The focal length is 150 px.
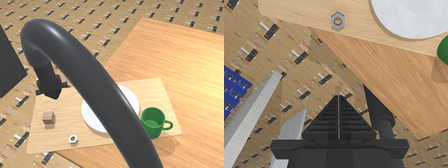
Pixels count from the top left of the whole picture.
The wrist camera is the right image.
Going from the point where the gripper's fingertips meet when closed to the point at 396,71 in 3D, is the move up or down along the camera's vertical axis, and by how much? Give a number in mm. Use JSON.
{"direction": "up", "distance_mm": 51}

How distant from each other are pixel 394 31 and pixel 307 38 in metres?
0.950

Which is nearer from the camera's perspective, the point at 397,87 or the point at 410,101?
the point at 397,87

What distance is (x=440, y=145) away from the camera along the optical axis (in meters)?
2.051

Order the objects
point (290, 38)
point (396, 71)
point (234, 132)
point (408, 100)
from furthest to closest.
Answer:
point (290, 38)
point (234, 132)
point (408, 100)
point (396, 71)

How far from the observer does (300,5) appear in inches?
13.95

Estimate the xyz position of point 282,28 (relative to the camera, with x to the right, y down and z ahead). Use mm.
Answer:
(-415, -426, 1169)

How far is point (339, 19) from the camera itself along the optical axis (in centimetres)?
37.1

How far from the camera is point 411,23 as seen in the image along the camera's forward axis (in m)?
0.363

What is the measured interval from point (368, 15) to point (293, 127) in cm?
144.5

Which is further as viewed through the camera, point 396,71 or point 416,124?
point 416,124

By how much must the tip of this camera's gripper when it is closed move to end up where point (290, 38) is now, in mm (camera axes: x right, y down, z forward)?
(-366, -378, 1073)

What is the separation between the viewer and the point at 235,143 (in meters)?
0.820

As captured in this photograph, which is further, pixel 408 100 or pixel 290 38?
pixel 290 38

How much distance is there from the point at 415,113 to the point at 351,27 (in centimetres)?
40.4

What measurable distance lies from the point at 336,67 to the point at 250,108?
0.739 m

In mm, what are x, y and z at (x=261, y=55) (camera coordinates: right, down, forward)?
(-643, -247, 1308)

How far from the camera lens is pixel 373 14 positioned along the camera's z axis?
0.364 meters

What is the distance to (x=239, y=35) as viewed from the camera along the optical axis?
1208 mm

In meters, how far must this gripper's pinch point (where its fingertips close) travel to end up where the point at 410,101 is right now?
0.472

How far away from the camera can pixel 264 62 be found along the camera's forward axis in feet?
4.418

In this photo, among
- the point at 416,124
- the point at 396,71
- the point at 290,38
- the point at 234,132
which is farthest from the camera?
the point at 290,38

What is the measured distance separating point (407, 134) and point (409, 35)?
1.881 metres

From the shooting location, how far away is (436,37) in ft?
1.287

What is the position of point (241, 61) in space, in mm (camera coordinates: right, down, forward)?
(-848, -198, 1350)

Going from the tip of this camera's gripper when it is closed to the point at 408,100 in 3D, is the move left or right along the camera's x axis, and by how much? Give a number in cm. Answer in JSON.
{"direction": "right", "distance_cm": 25.1}

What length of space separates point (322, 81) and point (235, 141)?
83.0 cm
